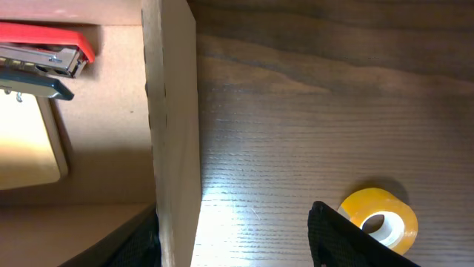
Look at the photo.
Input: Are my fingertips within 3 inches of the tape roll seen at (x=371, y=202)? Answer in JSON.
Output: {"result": false}
